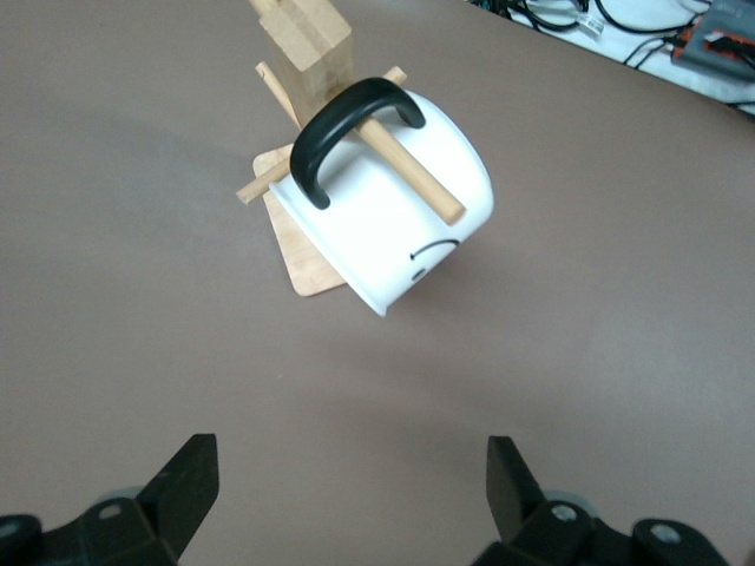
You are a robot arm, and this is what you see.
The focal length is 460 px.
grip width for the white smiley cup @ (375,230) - 0.086 meters
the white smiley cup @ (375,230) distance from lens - 0.214 meters
